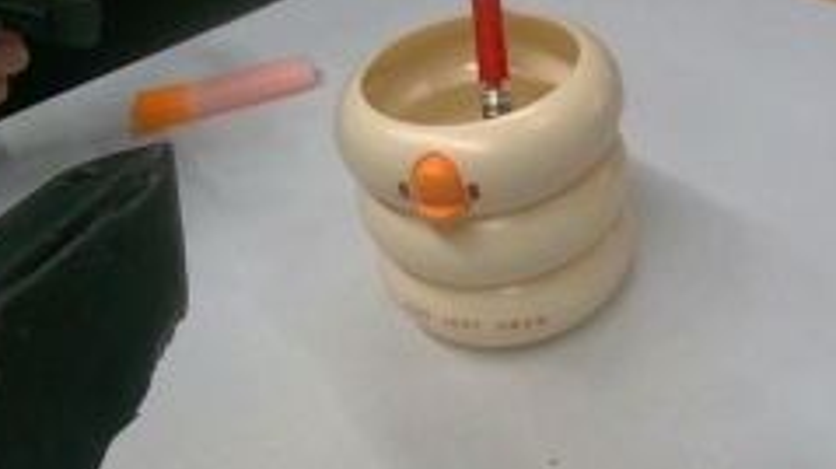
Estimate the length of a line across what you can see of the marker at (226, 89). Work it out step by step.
Actual size ≈ 11.3 cm
Edge pixels: (131, 117), (310, 66)
Size in the image = √((310 − 131)² + (117 − 66)²) = 186 px
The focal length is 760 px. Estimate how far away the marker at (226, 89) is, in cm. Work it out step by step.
Distance from the camera = focal length × actual size / size in the image = 760 × 11.3 / 186 = 46.2 cm
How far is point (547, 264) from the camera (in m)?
0.256
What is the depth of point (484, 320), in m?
0.268
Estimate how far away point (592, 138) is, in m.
0.244
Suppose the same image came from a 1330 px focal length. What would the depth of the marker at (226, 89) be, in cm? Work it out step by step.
Distance from the camera = focal length × actual size / size in the image = 1330 × 11.3 / 186 = 80.8 cm
